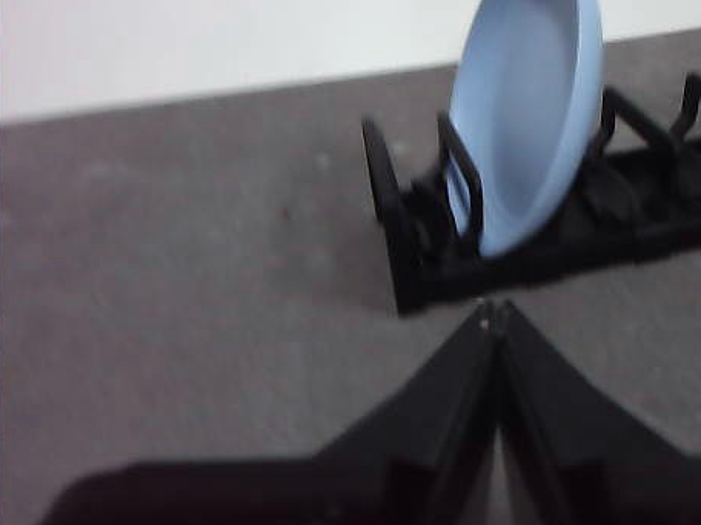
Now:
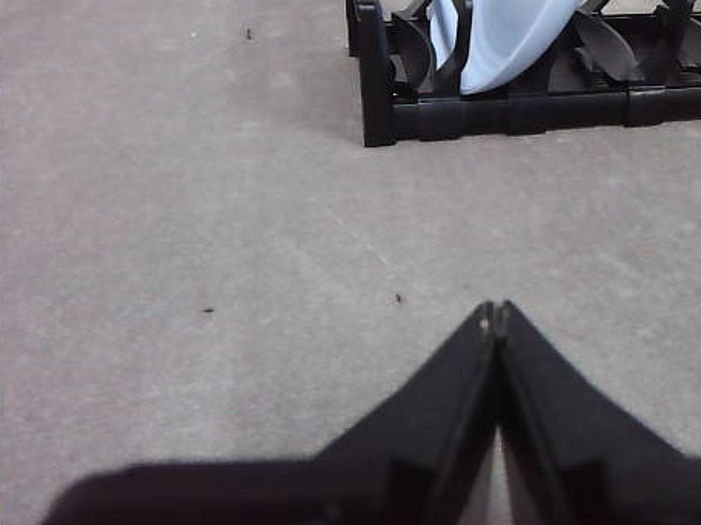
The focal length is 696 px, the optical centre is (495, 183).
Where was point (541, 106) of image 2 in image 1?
[555, 258]
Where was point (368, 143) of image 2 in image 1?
[401, 313]
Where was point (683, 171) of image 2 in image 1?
[695, 305]
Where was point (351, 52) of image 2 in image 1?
[378, 222]
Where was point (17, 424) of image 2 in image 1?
out of view
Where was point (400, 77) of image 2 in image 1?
[425, 246]
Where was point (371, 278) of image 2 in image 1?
hidden
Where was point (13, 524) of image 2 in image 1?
out of view
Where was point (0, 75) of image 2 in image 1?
[71, 286]
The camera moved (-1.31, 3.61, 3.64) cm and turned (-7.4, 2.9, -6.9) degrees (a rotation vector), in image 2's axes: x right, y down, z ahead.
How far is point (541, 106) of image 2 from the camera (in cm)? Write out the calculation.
In image 1: (555, 258)
Lens distortion: small
With the camera's turn undone = (555, 258) rotated by (7.4, -2.9, 6.9) degrees = (515, 172)
Parallax in y = 172 - 106 = 66 px
Pixels from centre = 172 - 183 = -11 px
Depth = (focal length * move down - pixels from centre * move ahead) / parallax = (696 * 3.61 - (-11) * 3.64) / 66 = (2512.56 - (-40.04)) / 66 = 2552.6 / 66 = 38.7 cm
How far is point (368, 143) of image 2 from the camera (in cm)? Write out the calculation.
In image 1: (401, 313)
Lens distortion: small
With the camera's turn undone = (401, 313) rotated by (7.4, -2.9, 6.9) degrees = (357, 208)
Parallax in y = 208 - 143 = 65 px
Pixels from centre = 208 - 183 = 25 px
Depth = (focal length * move down - pixels from centre * move ahead) / parallax = (696 * 3.61 - 25 * 3.64) / 65 = (2512.56 - 91) / 65 = 2421.56 / 65 = 37.3 cm
